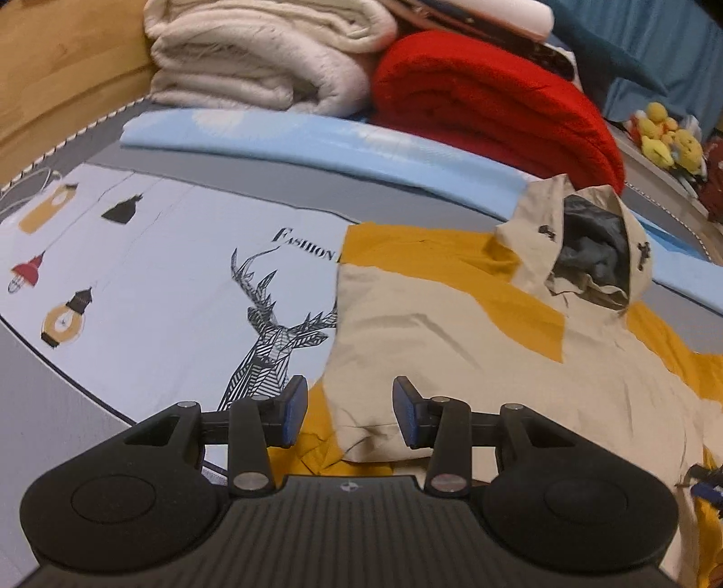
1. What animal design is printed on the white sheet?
The white sheet has a black line drawing of a deer with antlers.
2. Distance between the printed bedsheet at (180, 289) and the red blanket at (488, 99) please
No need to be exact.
58 centimetres
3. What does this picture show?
A black two-jawed gripper is over a beige and mustard garment laid on a printed white sheet, with folded blankets and plush toys behind it.
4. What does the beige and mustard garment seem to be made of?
Soft fabric
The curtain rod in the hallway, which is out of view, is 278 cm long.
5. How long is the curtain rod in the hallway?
278 cm
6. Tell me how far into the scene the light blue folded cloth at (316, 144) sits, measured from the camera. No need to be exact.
52 centimetres
